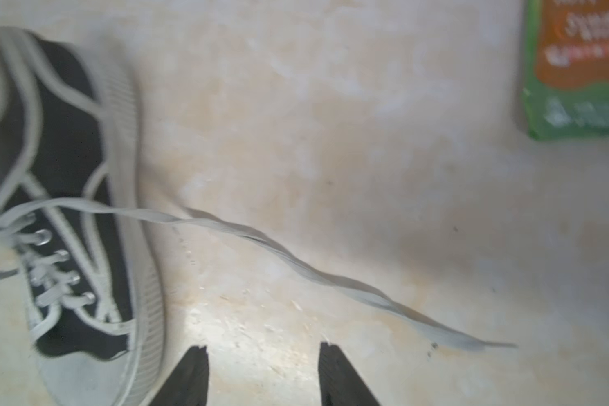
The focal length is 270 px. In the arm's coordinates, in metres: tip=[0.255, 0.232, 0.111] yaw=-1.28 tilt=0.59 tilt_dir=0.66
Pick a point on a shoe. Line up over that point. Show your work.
Shoe: at (61, 146)
Spot straight below the gripper: (298, 284)
Gap right in the picture ~ -0.127 m
Gap up in the picture ~ 0.080 m
Picture right, in the arm's axes = (cos(yaw), sin(yaw)) = (cos(-1.28), sin(-1.28)) = (0.287, -0.958)
Picture up, in the arm's axes = (-sin(yaw), cos(yaw)) = (0.958, 0.287)
Move = gap right * picture right + gap up * picture up = -0.127 * (0.287, -0.958) + 0.080 * (0.958, 0.287) = (0.040, 0.145) m
Target = tip + move = (0.255, 0.232) + (0.040, 0.145) = (0.295, 0.377) m
Length of the move = sqrt(0.040**2 + 0.145**2) = 0.150 m
Lined up to begin with (within 0.02 m)? 0.150 >= 0.02, so no
